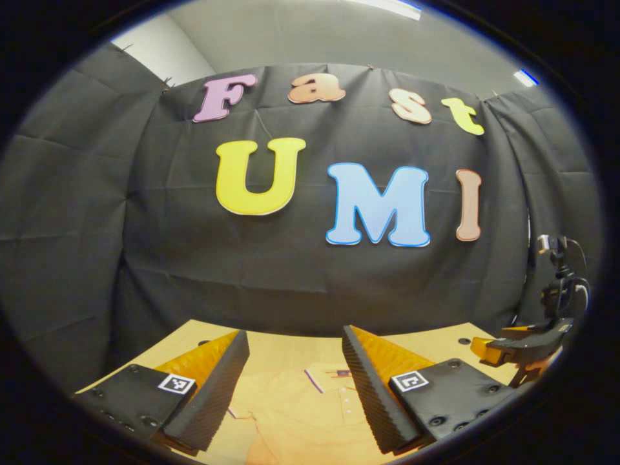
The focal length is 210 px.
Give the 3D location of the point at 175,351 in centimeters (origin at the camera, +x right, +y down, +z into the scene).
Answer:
(-43.0, 44.2, 45.7)

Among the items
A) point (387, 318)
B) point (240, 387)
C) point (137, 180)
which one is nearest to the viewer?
point (240, 387)

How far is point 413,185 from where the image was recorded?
75.8 centimetres

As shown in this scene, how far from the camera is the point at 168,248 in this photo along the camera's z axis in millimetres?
783

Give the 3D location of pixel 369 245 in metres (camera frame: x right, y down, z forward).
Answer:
(0.225, 0.053, 0.753)

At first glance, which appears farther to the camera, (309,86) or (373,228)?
(309,86)

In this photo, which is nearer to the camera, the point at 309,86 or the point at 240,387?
the point at 240,387

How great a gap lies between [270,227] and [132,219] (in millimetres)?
805

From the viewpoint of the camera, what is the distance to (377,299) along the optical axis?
73.5cm

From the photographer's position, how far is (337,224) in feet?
2.512

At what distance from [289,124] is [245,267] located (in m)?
0.735

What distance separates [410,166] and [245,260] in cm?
81.1

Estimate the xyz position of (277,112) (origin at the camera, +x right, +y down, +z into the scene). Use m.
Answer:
(-0.145, -0.662, 0.832)

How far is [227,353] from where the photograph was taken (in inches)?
4.05

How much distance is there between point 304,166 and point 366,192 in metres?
0.270

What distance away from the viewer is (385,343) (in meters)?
0.113

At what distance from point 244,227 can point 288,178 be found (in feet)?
0.930

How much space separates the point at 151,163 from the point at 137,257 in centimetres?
58.5

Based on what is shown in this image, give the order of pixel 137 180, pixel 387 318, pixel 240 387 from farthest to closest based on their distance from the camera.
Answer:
pixel 137 180, pixel 387 318, pixel 240 387

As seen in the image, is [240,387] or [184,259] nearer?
[240,387]

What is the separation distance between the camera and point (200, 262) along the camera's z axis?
77.4 cm

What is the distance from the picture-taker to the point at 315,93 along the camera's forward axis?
2.790ft

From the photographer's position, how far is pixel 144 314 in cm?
75.4
